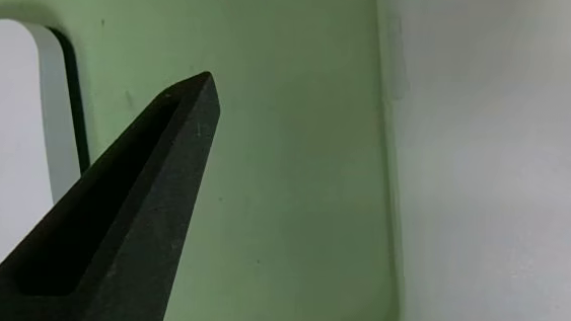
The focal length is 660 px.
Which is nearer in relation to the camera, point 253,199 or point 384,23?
point 384,23

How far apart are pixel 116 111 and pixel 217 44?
0.171 feet

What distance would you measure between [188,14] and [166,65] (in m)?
0.022

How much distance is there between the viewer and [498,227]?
0.239m

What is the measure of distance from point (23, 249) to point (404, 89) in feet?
0.576

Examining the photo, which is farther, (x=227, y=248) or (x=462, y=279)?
(x=227, y=248)

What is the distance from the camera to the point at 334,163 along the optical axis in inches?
9.98

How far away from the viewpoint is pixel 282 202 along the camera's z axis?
26.3 centimetres

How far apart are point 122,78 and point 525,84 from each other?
0.516 feet

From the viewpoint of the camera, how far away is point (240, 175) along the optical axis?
267 millimetres

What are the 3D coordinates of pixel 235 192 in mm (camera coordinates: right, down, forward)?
(-18, 13, 269)

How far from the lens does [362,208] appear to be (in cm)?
25.3

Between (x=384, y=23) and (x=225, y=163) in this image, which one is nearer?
(x=384, y=23)

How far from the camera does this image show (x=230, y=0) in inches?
10.01

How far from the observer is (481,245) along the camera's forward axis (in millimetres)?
242

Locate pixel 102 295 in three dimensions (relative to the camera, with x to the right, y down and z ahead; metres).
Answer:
(-0.020, 0.015, 0.080)

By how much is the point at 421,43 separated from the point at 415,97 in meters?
0.020

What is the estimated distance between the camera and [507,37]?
22.4cm

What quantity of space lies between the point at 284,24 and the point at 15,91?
0.099 m

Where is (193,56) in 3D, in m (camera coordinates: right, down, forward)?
(-0.034, -0.041, 0.264)

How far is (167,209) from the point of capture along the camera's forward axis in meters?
0.100
